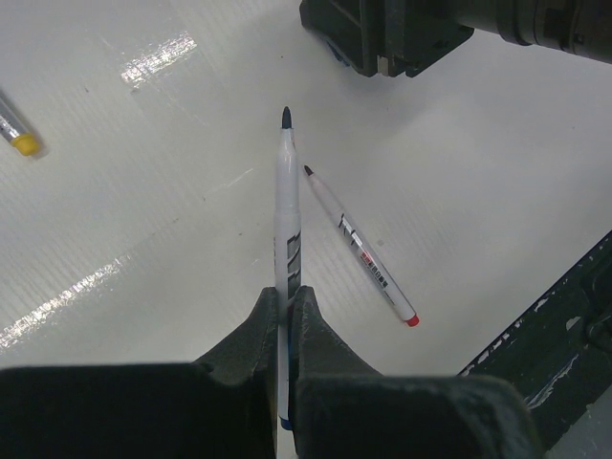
the spot at pixel x=478, y=350 observed depth (millimeters): 291
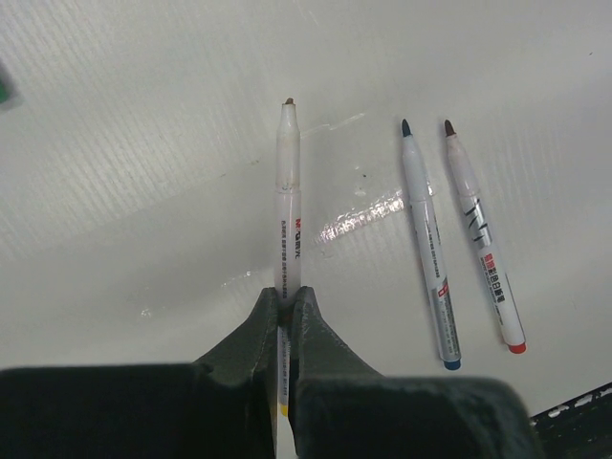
the spot at pixel x=369, y=254 observed depth (millimeters): 180
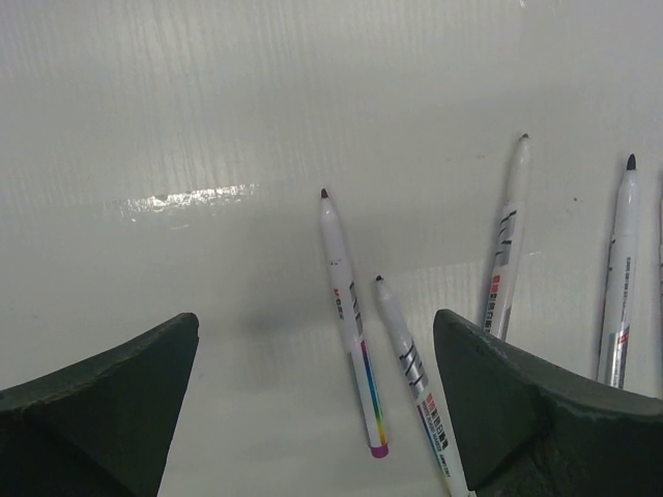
the spot at pixel x=393, y=165 observed depth (millimeters): 176
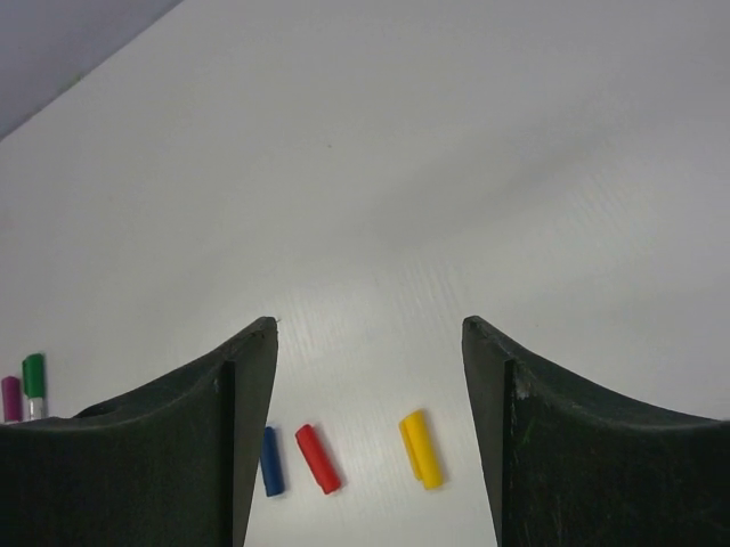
the spot at pixel x=201, y=410 observed depth (millimeters): 84
